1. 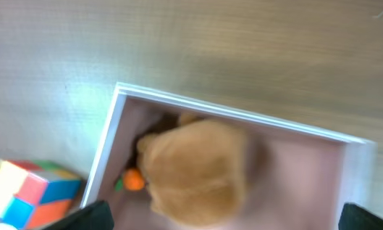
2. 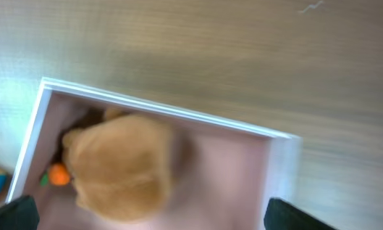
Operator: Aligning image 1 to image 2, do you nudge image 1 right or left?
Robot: left
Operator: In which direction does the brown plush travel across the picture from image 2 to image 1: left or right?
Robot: right
